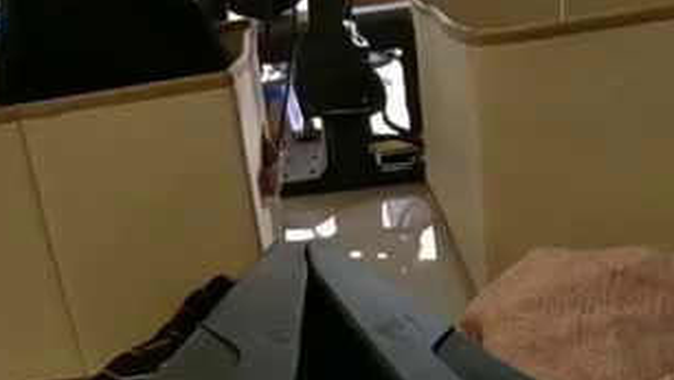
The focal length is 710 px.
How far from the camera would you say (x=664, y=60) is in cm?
47.2

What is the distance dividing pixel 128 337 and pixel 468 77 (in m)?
0.295

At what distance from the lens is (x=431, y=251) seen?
64.5 cm

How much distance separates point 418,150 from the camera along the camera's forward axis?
33.95 inches

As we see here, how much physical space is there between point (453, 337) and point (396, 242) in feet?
1.964

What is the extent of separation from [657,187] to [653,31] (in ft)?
0.343

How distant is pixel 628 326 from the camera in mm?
323

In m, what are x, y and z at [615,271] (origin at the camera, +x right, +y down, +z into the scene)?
(0.118, 0.035, 0.331)

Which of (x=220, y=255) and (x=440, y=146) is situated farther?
(x=440, y=146)

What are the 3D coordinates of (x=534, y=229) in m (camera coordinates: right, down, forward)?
(0.132, 0.026, 0.516)

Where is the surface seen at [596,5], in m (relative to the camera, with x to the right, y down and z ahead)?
(0.239, -0.174, 0.702)

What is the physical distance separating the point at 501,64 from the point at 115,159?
10.11 inches

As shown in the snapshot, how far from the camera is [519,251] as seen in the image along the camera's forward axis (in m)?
0.523

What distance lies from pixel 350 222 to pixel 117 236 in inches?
12.11

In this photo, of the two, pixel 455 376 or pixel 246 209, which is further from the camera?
pixel 246 209

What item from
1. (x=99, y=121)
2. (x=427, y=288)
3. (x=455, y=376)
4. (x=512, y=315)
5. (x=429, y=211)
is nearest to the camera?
(x=455, y=376)

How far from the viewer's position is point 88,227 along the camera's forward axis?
1.523 feet

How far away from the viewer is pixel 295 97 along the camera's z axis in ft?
2.611

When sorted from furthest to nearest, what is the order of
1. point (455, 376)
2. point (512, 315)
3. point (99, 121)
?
1. point (99, 121)
2. point (512, 315)
3. point (455, 376)

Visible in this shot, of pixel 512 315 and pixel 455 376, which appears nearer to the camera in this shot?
pixel 455 376

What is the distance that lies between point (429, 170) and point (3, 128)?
451mm

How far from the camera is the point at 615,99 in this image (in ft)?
1.581

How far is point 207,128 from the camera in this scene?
0.446 metres
